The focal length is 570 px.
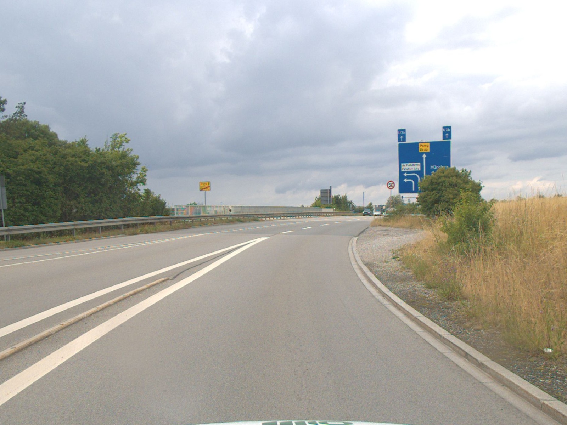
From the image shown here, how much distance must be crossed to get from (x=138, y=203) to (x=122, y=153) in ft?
12.5

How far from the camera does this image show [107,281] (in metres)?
12.4

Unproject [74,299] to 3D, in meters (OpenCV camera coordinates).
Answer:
(-3.63, 1.44, 9.90)

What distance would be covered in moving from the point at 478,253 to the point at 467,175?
2216cm

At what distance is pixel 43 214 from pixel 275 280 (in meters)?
22.4

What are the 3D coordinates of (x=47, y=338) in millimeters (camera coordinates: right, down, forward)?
(-2792, 1425, 6747)

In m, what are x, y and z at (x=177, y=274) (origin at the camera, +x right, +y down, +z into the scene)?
(-2.54, 1.42, 13.65)

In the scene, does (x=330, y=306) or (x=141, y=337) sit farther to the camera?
(x=330, y=306)

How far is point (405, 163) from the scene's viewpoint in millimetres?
40865

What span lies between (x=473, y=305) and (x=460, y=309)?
0.22 metres

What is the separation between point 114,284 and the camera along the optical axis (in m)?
11.7

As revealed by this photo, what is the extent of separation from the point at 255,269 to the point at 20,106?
2570 centimetres

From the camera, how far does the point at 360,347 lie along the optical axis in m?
6.58

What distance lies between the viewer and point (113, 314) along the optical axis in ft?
27.9

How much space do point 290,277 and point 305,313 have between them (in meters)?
4.56

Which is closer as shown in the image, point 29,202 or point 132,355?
point 132,355

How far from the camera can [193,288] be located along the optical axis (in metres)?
11.3

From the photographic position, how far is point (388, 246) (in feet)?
67.2

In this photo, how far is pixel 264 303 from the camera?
373 inches

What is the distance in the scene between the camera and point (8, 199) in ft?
95.2

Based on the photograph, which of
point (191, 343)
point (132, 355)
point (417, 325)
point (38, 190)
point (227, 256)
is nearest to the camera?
point (132, 355)

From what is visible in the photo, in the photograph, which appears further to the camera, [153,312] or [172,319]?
[153,312]

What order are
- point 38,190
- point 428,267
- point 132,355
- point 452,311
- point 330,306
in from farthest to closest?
point 38,190 > point 428,267 > point 330,306 > point 452,311 > point 132,355
